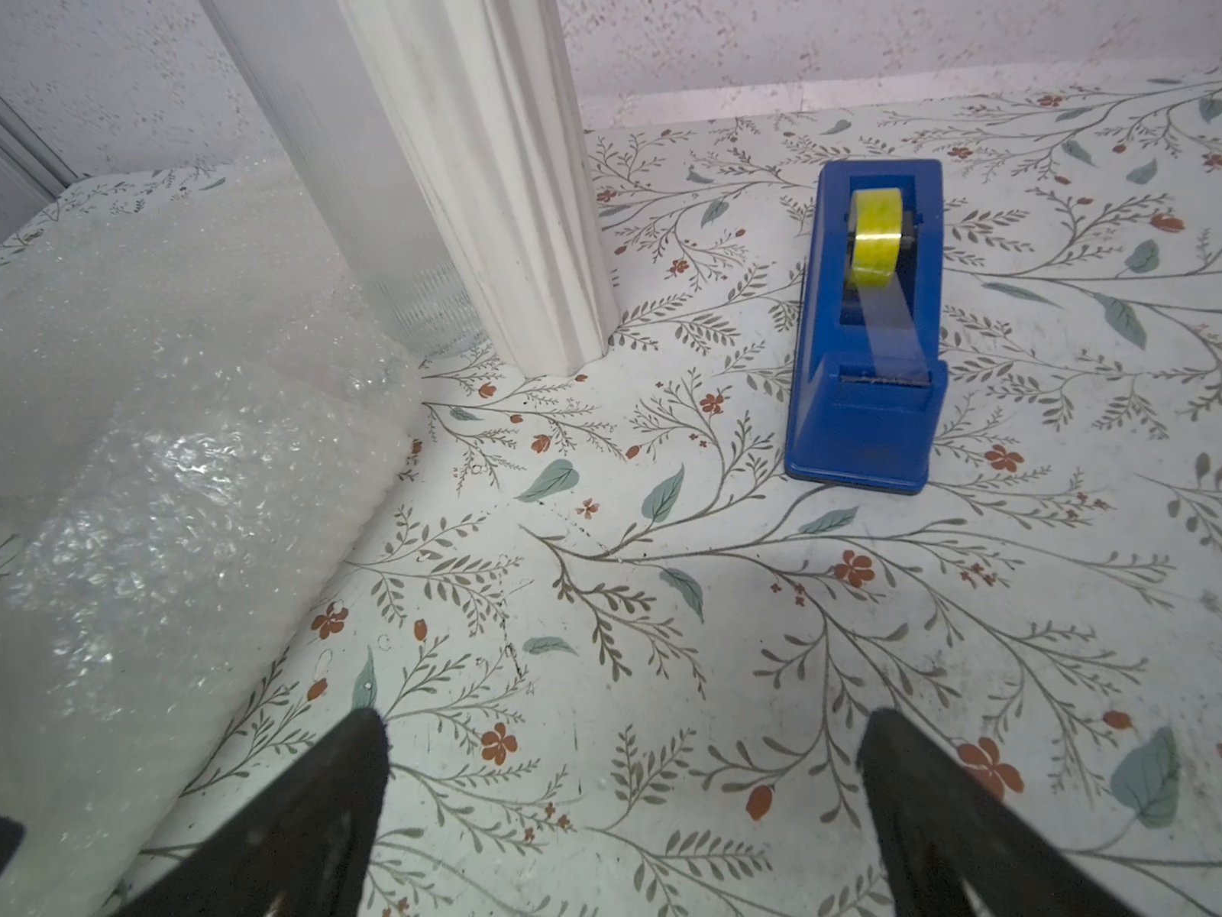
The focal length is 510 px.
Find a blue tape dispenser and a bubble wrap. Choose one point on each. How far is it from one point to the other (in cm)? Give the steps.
Blue tape dispenser: pixel (869, 380), depth ≈ 19.5 cm
Bubble wrap: pixel (64, 711), depth ≈ 18.0 cm
Gap across the image ≈ 31.1 cm
Depth gap = 19.5 − 18.0 = 1.5 cm
Distance = √(gap across the image² + depth gap²) = √(31.1² + 1.5²) = 31.1 cm
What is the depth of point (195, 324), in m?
0.399
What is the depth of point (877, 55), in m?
0.434
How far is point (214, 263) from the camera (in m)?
0.440
